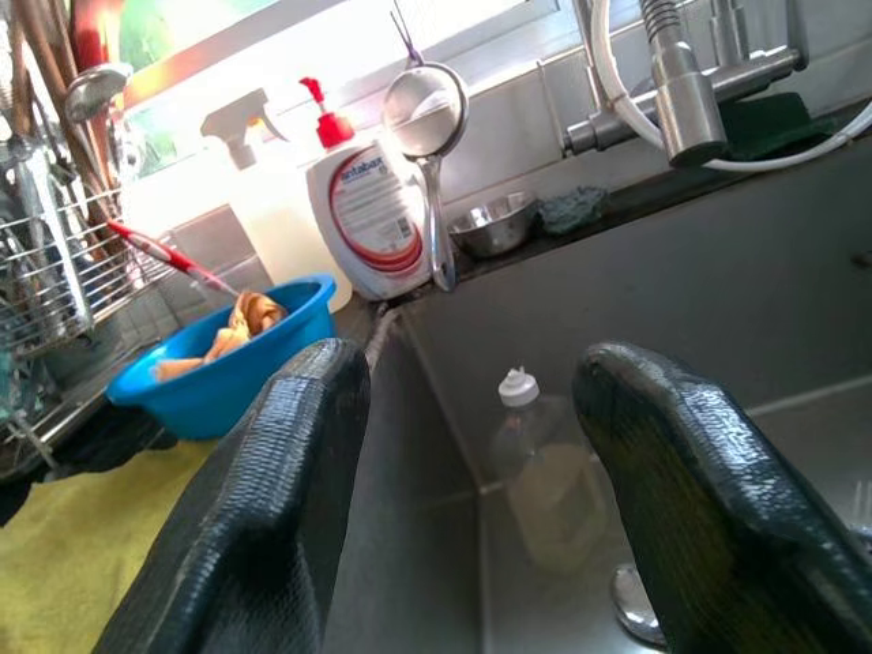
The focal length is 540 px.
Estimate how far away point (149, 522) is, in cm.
29.2
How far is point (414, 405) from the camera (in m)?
0.439
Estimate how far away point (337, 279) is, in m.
0.502
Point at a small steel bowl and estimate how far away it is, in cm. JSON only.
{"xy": [495, 228], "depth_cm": 45.9}
